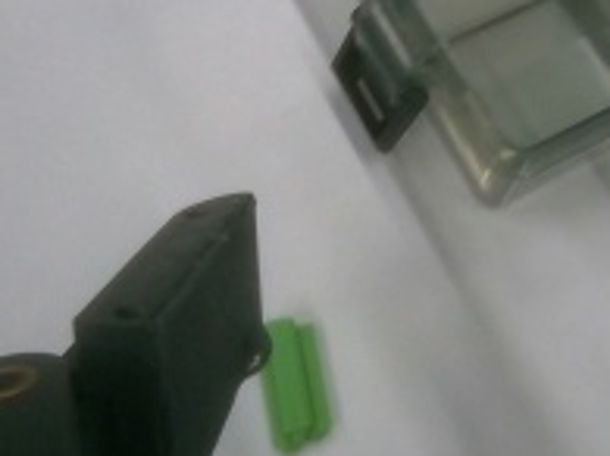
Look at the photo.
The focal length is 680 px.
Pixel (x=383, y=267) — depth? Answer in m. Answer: 0.166 meters
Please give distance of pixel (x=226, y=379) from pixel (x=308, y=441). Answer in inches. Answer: 2.9 inches
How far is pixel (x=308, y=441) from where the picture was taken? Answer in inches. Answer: 6.2 inches
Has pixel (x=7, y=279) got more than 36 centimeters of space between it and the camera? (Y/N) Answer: N
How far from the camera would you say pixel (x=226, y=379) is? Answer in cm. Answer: 9.1 centimeters
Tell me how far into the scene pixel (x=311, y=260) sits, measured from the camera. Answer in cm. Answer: 16.9 centimeters
